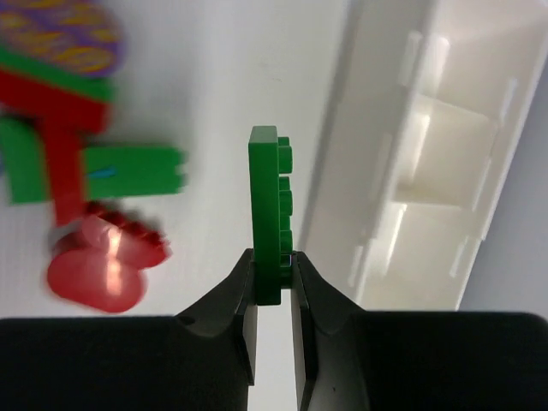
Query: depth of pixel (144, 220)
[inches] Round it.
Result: 10 in
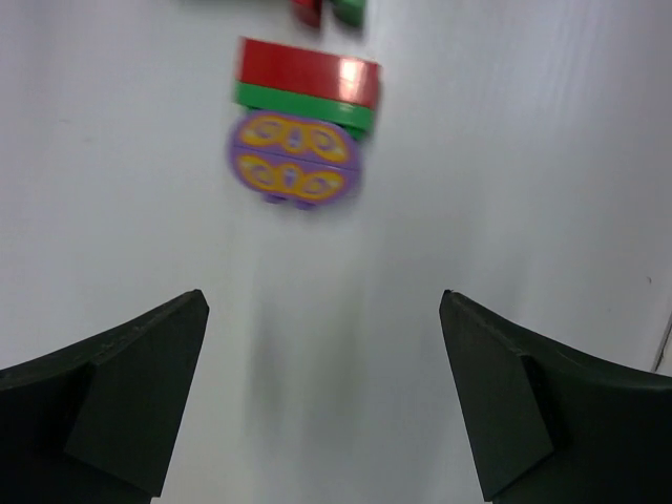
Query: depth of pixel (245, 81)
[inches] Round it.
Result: 7 in
